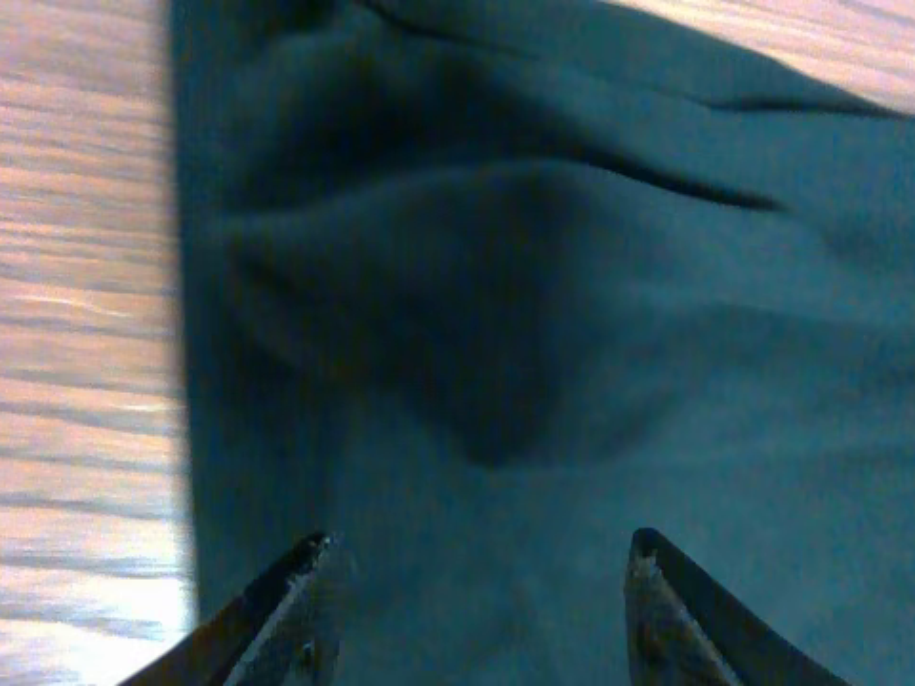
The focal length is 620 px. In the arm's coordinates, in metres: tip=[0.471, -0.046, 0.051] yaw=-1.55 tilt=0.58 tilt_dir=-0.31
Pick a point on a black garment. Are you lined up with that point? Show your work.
Black garment: at (612, 288)
Where the gripper would land: (418, 501)
Error right in the picture ≈ 0.050 m
Error up in the picture ≈ 0.055 m
Picture right, in the arm's axes = (cos(yaw), sin(yaw)) = (cos(-1.55), sin(-1.55)) = (0.021, -1.000)
Picture up, in the arm's axes = (-sin(yaw), cos(yaw)) = (1.000, 0.021)
Move = error right × picture right + error up × picture up = 0.050 × (0.021, -1.000) + 0.055 × (1.000, 0.021) = (0.056, -0.049) m
Goal = tip + move = (0.471, -0.046) + (0.056, -0.049) = (0.527, -0.095) m
Distance to move = √(0.056² + (-0.049)²) = 0.074 m
Lined up (within 0.02 m)? 0.074 ≥ 0.02, so no
